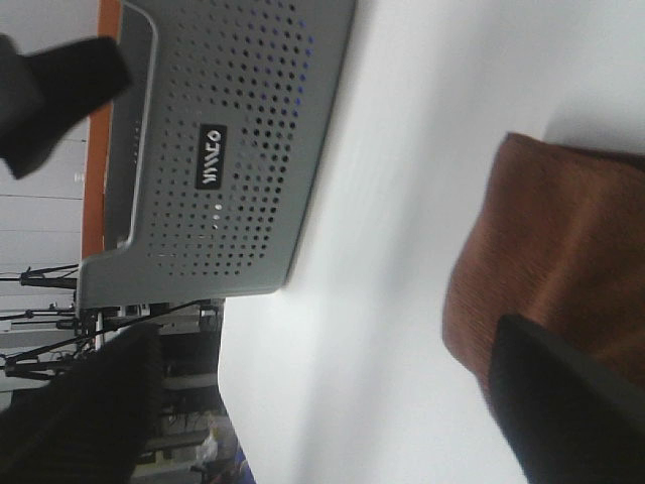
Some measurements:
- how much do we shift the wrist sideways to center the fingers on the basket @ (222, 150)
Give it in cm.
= 7 left
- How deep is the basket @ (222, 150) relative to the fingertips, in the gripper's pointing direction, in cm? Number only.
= 27
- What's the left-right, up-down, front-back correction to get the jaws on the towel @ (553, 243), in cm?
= 8 right / 0 up / 6 forward
